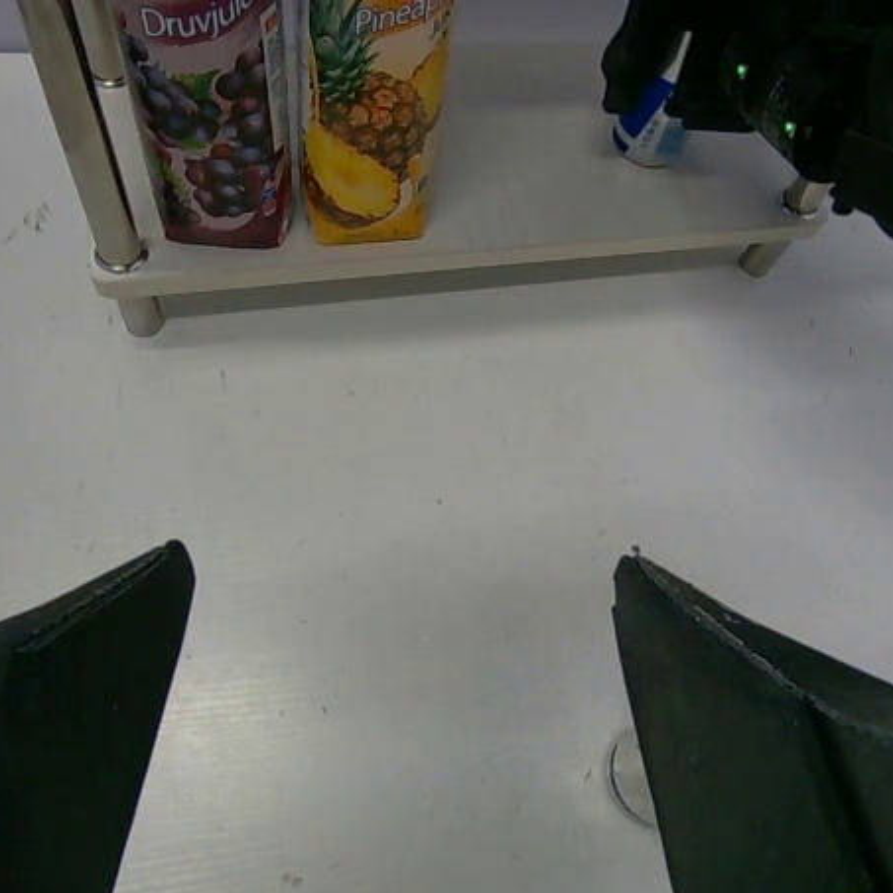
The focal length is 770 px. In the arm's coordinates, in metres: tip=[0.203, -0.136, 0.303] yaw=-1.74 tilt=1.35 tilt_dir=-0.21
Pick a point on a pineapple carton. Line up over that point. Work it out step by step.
Pineapple carton: pixel (375, 54)
Going straight down, the gripper lands at: (333, 757)
Offset right in the image ≈ -0.008 m (as if seen from straight overhead; perspective puts the point's pixel right of the landing spot)
Offset up in the image ≈ 0.283 m
Image right, in the arm's axes = (cos(yaw), sin(yaw)) = (cos(-1.74), sin(-1.74)) = (-0.168, -0.986)
Image up, in the arm's axes = (-sin(yaw), cos(yaw)) = (0.986, -0.168)
Move = offset right * image right + offset up * image up = -0.008 * (-0.168, -0.986) + 0.283 * (0.986, -0.168) = (0.280, -0.040) m
New position = tip + move = (0.203, -0.136) + (0.280, -0.040) = (0.483, -0.176) m
Length of the move = sqrt(0.280^2 + (-0.040)^2) = 0.283 m
Lined up before the move (within 0.02 m)? 0.283 >= 0.02, so no
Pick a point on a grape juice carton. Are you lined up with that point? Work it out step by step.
Grape juice carton: pixel (204, 58)
Going straight down, the gripper lands at: (333, 757)
Offset right in the image ≈ -0.083 m
Offset up in the image ≈ 0.267 m
Image right, in the arm's axes = (cos(yaw), sin(yaw)) = (cos(-1.74), sin(-1.74)) = (-0.168, -0.986)
Image up, in the arm's axes = (-sin(yaw), cos(yaw)) = (0.986, -0.168)
Move = offset right * image right + offset up * image up = -0.083 * (-0.168, -0.986) + 0.267 * (0.986, -0.168) = (0.277, 0.037) m
New position = tip + move = (0.203, -0.136) + (0.277, 0.037) = (0.480, -0.099) m
Length of the move = sqrt(0.277^2 + 0.037^2) = 0.279 m
Lined up (within 0.02 m)? 0.279 >= 0.02, so no
